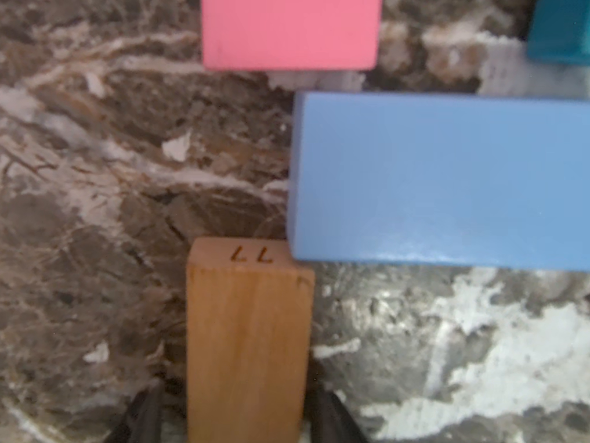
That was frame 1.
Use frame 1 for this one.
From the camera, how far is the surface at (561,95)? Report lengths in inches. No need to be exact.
around 3 inches
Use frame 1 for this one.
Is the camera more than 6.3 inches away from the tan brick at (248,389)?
no
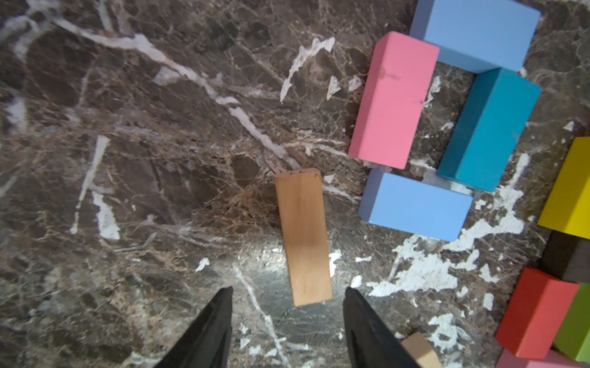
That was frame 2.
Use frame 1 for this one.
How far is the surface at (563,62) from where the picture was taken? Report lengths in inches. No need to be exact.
around 3 inches
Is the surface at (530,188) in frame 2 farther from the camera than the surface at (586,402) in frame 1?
yes
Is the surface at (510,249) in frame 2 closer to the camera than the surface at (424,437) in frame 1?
no
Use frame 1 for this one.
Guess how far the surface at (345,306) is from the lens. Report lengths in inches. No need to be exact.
around 4 inches
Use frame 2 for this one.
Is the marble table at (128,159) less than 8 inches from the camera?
yes
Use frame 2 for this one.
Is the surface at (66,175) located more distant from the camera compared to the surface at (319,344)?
no
